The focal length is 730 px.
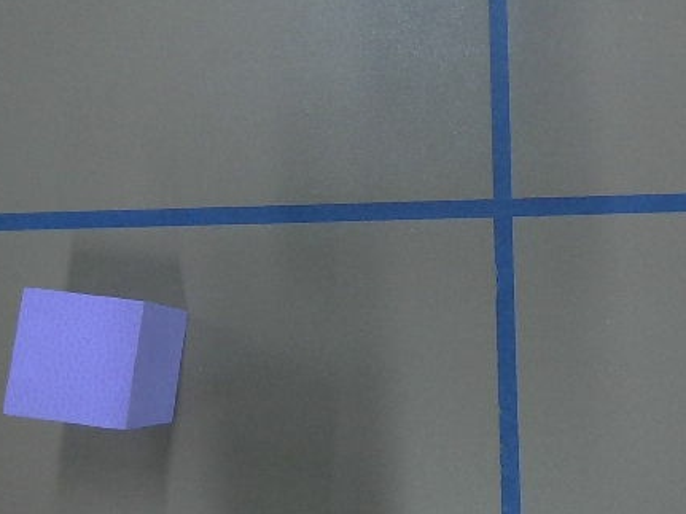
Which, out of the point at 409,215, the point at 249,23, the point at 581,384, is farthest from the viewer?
the point at 249,23

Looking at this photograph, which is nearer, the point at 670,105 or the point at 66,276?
the point at 670,105

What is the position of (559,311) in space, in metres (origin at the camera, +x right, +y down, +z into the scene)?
(0.115, 0.029, 0.383)

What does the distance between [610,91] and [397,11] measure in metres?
0.126

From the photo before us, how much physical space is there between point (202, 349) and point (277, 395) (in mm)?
49

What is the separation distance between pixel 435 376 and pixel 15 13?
0.325 m

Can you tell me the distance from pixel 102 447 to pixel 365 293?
16.6 centimetres

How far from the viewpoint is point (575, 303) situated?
0.383 metres

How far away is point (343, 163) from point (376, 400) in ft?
0.431

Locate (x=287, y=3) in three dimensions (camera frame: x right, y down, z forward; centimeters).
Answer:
(-3.1, -14.4, 42.8)

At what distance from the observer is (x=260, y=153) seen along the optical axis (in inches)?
16.43

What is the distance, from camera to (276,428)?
39.4 cm

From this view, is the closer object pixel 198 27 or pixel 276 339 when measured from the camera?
pixel 276 339

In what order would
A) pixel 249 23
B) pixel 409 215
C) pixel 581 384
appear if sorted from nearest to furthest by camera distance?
pixel 581 384 → pixel 409 215 → pixel 249 23

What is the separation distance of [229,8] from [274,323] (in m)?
0.184

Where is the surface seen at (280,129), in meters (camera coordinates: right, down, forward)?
(-0.035, -0.071, 0.418)

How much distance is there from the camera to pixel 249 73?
16.73 inches

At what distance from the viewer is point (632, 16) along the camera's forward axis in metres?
0.400

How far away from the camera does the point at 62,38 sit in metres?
0.443

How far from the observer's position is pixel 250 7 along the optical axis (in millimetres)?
430

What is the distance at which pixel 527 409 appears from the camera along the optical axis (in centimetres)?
37.9

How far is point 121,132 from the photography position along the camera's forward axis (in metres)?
0.430

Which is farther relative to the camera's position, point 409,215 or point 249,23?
point 249,23
